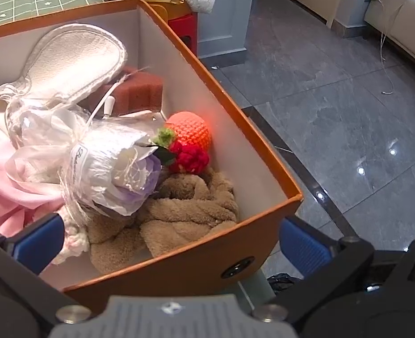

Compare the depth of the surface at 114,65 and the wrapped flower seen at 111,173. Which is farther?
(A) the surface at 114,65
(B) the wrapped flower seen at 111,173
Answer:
(A) the surface at 114,65
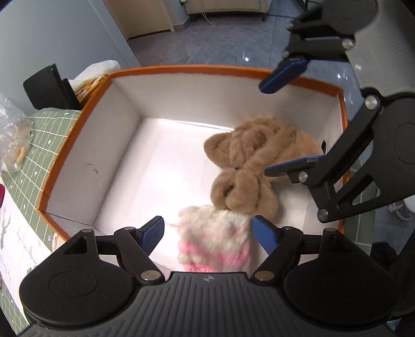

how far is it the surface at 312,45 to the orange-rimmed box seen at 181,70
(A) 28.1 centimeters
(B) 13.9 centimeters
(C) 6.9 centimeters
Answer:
(B) 13.9 centimeters
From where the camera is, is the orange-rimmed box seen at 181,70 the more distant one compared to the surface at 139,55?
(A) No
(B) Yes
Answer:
(A) No
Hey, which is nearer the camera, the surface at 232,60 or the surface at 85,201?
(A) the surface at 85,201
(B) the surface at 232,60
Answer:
(A) the surface at 85,201
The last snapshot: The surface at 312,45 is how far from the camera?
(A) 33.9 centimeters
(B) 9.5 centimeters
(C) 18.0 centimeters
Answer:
(B) 9.5 centimeters
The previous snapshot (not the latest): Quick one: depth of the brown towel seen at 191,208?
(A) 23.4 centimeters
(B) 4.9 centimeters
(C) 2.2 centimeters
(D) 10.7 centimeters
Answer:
(A) 23.4 centimeters
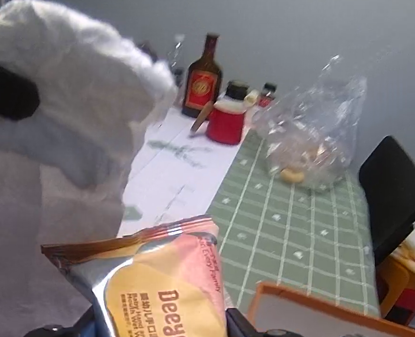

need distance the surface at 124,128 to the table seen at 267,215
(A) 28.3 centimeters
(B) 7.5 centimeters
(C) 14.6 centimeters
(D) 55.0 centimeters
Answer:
(D) 55.0 centimeters
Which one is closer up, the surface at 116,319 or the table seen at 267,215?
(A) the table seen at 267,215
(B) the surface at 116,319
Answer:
(B) the surface at 116,319
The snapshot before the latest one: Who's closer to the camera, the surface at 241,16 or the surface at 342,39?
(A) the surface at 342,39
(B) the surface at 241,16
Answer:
(A) the surface at 342,39
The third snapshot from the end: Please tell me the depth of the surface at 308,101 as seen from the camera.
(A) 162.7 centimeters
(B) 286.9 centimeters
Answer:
(A) 162.7 centimeters
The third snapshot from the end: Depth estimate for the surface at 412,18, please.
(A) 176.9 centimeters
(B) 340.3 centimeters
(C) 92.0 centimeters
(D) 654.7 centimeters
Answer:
(A) 176.9 centimeters
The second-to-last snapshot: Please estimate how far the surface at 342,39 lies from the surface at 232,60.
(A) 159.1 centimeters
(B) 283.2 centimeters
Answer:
(A) 159.1 centimeters
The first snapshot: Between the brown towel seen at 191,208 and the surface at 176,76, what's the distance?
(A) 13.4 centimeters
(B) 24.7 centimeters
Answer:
(A) 13.4 centimeters
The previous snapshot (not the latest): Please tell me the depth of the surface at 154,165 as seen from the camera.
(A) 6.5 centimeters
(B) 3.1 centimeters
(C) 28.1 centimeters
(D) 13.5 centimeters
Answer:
(C) 28.1 centimeters
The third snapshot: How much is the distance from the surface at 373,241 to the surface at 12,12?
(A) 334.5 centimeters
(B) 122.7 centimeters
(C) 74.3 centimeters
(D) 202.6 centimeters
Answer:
(C) 74.3 centimeters
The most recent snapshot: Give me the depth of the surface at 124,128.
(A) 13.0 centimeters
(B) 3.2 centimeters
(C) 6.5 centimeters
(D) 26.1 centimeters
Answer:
(A) 13.0 centimeters
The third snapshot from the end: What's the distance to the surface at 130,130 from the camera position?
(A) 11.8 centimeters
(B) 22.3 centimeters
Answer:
(B) 22.3 centimeters
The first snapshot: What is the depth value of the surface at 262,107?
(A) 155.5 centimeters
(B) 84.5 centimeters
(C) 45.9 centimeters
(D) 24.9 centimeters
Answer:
(A) 155.5 centimeters
